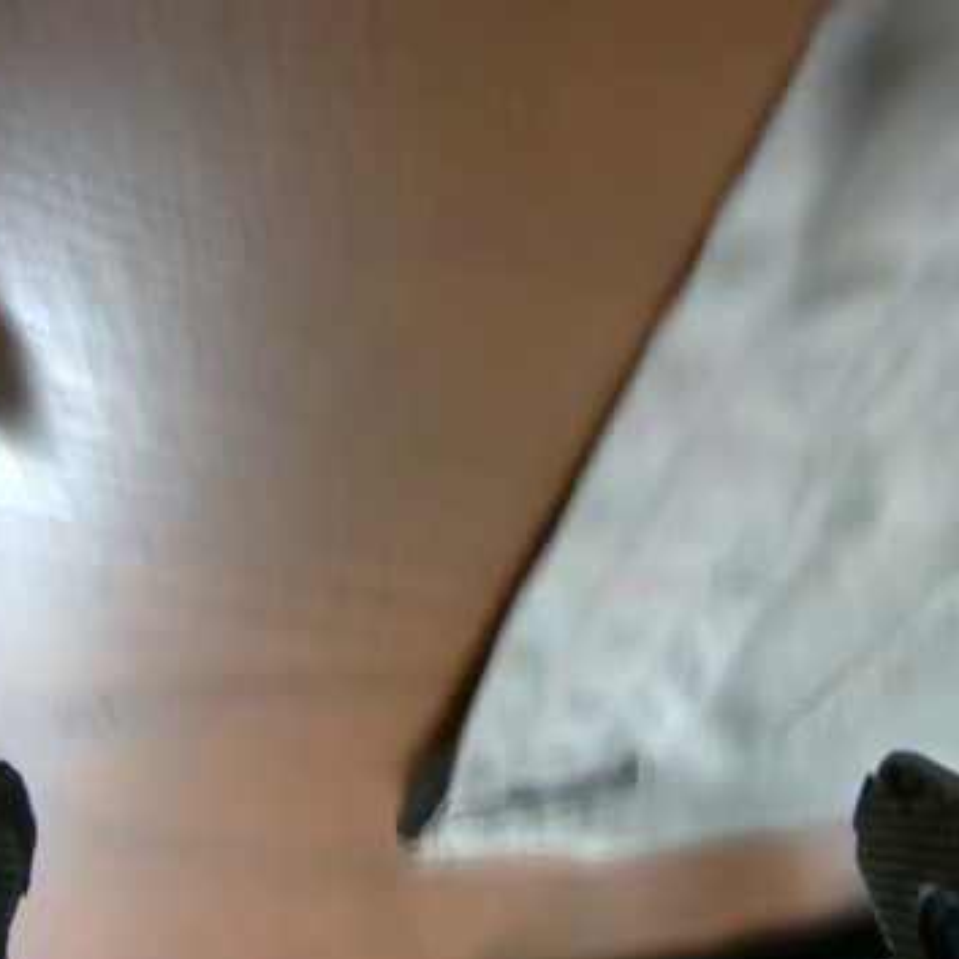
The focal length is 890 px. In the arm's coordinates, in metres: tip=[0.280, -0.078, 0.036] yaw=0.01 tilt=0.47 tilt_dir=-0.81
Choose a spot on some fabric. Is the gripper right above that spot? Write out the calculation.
Fabric: pixel (933, 539)
Where the gripper would land: (329, 488)
Error right in the image: about 0.134 m
Error up in the image: about -0.056 m
Image right, in the arm's axes = (cos(yaw), sin(yaw)) = (cos(0.01), sin(0.01)) = (1.000, 0.010)
Image up, in the arm's axes = (-sin(yaw), cos(yaw)) = (-0.010, 1.000)
Move = error right * image right + error up * image up = 0.134 * (1.000, 0.010) + (-0.056) * (-0.010, 1.000) = (0.135, -0.055) m
Goal = tip + move = (0.280, -0.078) + (0.135, -0.055) = (0.415, -0.133) m
Length of the move = sqrt(0.135^2 + (-0.055)^2) = 0.146 m
Lined up (within 0.02 m)? 0.146 >= 0.02, so no
